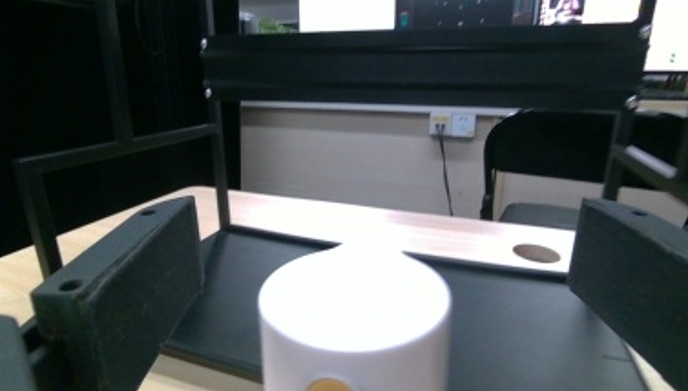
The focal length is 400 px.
Query: In this image, which is closer: point (168,30) or point (539,245)?
Result: point (539,245)
Query: As seen in the photo, which lies farther from the camera: point (256,388) or point (595,10)?
Result: point (595,10)
Query: How far is point (364,240) from me, looking through this camera? I need it in mm. Digits only.
Result: 472
Query: What depth does the camera see point (68,221) at? I need it in mm. Digits only.
Result: 1402
